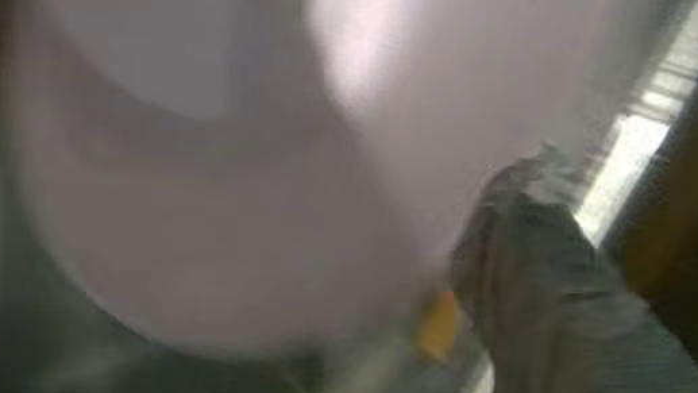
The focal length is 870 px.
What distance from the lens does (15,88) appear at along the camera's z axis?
0.175 metres

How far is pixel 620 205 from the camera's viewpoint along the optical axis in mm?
299

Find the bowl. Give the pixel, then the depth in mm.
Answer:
(288, 72), 208 mm

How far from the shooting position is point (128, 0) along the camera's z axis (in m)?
0.181

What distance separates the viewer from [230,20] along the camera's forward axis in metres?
0.195

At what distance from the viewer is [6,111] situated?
0.177 meters

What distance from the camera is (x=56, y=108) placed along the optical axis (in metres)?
0.179

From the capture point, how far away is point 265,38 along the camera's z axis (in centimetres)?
20.1

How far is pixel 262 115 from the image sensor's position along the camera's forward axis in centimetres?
20.8
